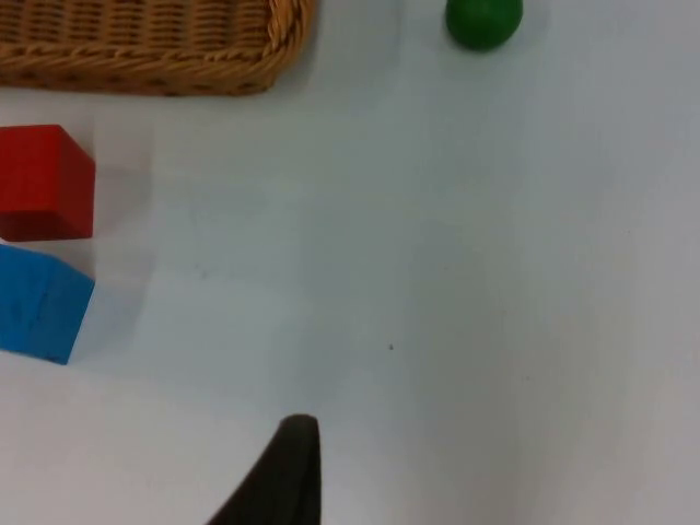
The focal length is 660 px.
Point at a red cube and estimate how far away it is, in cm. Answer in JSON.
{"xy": [47, 174], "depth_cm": 34.1}
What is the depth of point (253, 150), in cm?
39.6
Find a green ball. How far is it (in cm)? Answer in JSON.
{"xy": [482, 24], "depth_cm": 37.9}
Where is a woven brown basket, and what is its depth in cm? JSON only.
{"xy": [63, 59], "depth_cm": 34.0}
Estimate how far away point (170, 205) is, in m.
0.388
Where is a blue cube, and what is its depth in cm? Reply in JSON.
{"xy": [45, 294], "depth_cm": 32.8}
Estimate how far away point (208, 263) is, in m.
0.378
